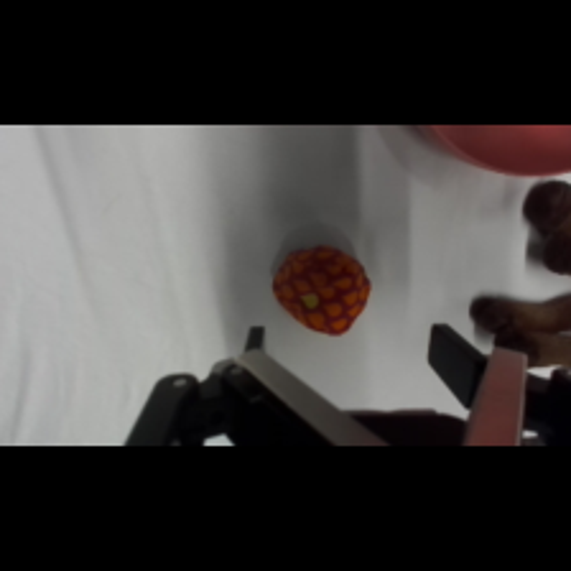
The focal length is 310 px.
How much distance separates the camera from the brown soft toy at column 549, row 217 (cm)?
about 23.1 cm
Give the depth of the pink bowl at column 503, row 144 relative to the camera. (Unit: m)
about 0.217 m
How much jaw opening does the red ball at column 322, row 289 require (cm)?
about 6.8 cm
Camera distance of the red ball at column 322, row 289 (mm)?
about 217 mm
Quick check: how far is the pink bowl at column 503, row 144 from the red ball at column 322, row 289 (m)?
about 0.163 m
